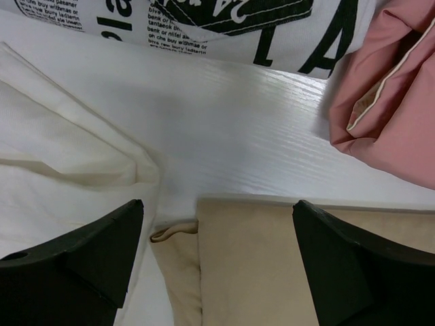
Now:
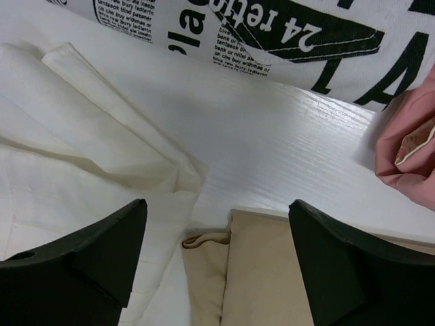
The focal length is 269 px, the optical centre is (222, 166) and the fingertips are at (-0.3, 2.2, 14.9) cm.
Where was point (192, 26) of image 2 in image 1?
[120, 8]
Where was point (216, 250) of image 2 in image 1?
[187, 241]
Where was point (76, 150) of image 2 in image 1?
[25, 153]
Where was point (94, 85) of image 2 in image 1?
[35, 84]
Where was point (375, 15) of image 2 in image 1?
out of view
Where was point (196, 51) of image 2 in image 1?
[130, 36]
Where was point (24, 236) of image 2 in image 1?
out of view
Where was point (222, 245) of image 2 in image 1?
[191, 235]
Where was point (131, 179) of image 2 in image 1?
[88, 177]
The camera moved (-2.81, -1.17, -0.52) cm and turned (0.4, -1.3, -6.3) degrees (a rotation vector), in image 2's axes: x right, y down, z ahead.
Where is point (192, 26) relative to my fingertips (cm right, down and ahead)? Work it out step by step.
Match in image 1: (120, 8)
Lens distortion: small
Without the rotation = (120, 8) rotated by (-0.4, 1.3, 6.3) degrees = (145, 2)
Parallax in x = 145 − 192 = -47 px
Pixels from centre = 145 − 222 = -77 px
Depth = (focal length × move right − pixels from centre × move ahead) / parallax = (269 × (-2.81) − (-77) × (-0.52)) / (-47) = (-755.89 − 40.04) / (-47) = -795.93 / (-47) = 16.9 cm
Right of the camera = (x − centre x) × depth / focal length = (192 − 222) × 16.9 / 269 = -1.9 cm
Down from the camera = (y − centre y) × depth / focal length = (26 − 166) × 16.9 / 269 = -8.8 cm
From the fingertips = (right, down, depth) − fingertips = (-1.9, -8.8, 16.9) − (-0.3, 2.2, 14.9) = (-1.6, -11.0, 2.0) cm
If I closed now, would that point be between the fingertips? no
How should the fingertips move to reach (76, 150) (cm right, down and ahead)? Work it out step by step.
Match in image 1: (25, 153)
Lens distortion: small
Without the rotation = (25, 153) rotated by (-0.4, 1.3, 6.3) degrees = (37, 134)
Parallax in x = 37 − 76 = -39 px
Pixels from centre = 37 − 222 = -185 px
Depth = (focal length × move right − pixels from centre × move ahead) / parallax = (269 × (-2.81) − (-185) × (-0.52)) / (-39) = (-755.89 − 96.2) / (-39) = -852.09 / (-39) = 21.8 cm
Right of the camera ≈ -12.0 cm
Down from the camera ≈ -1.3 cm
From the fingertips = (right, down, depth) − fingertips = (-12.0, -1.3, 21.8) − (-0.3, 2.2, 14.9) = (-11.7, -3.5, 6.9) cm
If I closed now, would that point be between the fingertips? no
